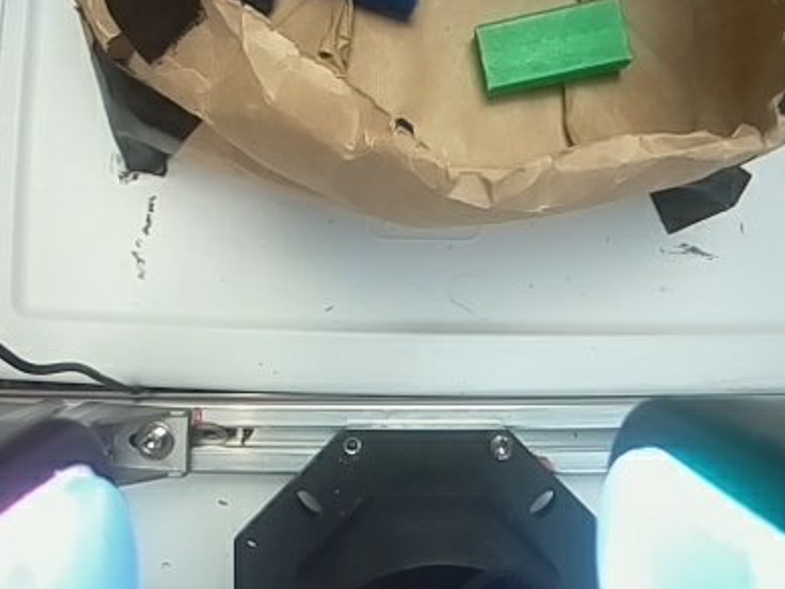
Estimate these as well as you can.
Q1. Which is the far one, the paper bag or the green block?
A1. The green block.

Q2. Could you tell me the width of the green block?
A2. Approx. 3.1 centimeters.

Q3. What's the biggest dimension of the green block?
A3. Approx. 6.1 centimeters.

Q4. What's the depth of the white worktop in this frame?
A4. Approx. 28.1 centimeters.

